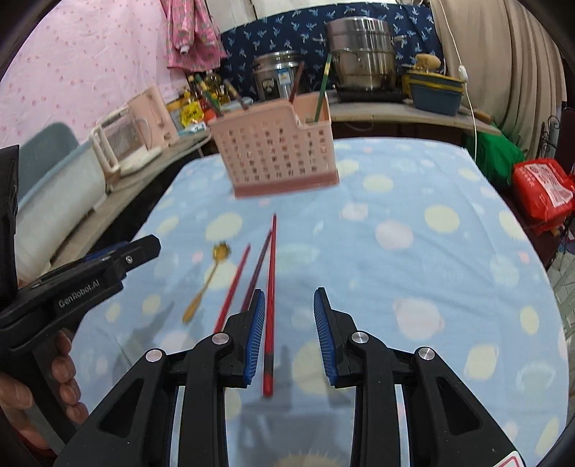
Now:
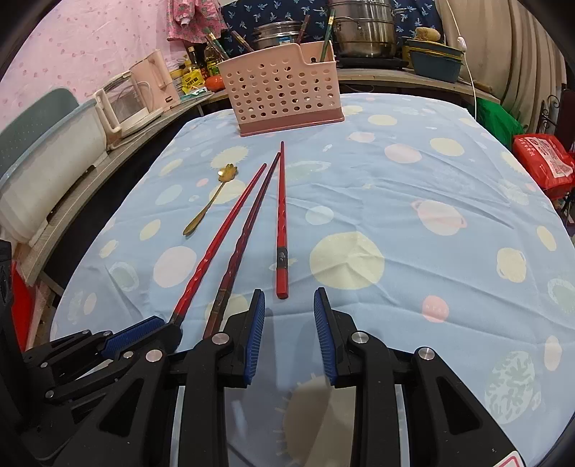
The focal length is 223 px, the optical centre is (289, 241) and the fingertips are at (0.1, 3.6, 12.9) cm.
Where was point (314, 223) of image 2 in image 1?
[298, 327]
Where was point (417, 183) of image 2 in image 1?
[402, 278]
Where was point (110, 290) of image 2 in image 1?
[120, 359]
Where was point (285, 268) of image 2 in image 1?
[272, 371]
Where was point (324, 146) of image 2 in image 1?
[316, 223]
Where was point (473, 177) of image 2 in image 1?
[463, 262]
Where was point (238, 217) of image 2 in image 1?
[231, 309]
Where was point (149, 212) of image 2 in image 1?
[149, 283]
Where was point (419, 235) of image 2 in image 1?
[393, 343]
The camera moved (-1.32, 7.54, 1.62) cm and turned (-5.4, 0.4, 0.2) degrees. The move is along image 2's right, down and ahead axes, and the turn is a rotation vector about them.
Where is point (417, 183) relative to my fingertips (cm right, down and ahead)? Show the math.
In image 1: (402, 278)
Lens distortion: too large to triangulate
Depth by eye: about 19.0 cm
Right of the camera: about 12.7 cm
Down from the camera: about -5.7 cm
Offset = (right, down, depth) - fingertips = (12.7, -5.7, 19.0) - (0.1, 3.6, 12.9) = (12.6, -9.3, 6.1) cm
Would closing now pinch that exact spot? no
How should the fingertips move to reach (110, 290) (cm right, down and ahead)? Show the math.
In image 1: (120, 359)
Lens distortion: too large to triangulate
Depth by eye: about 18.5 cm
Right of the camera: about -19.9 cm
Down from the camera: about 5.5 cm
Offset = (right, down, depth) - fingertips = (-19.9, 5.5, 18.5) - (0.1, 3.6, 12.9) = (-20.0, 1.9, 5.6) cm
Would closing now pinch that exact spot? no
